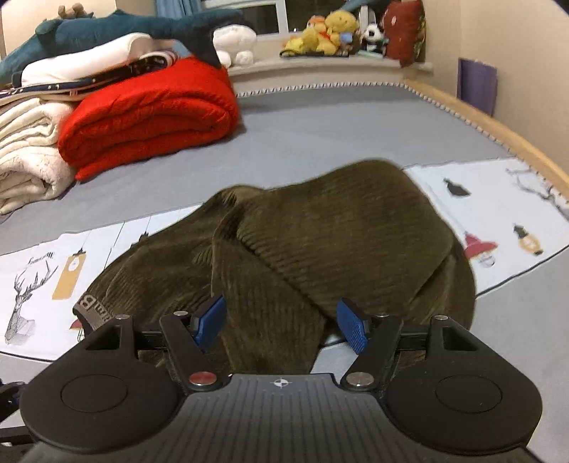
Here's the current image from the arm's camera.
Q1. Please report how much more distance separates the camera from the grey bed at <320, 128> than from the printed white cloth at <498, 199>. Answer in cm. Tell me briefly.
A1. Around 29.3 cm, I think.

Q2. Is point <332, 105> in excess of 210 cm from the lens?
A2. no

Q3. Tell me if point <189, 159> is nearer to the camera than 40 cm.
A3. no

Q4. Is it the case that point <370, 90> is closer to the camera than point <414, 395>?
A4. no

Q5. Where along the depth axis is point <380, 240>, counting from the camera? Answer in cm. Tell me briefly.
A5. I'd say 22.2 cm.

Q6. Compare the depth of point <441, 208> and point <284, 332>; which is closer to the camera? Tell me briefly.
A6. Looks like point <284, 332>.

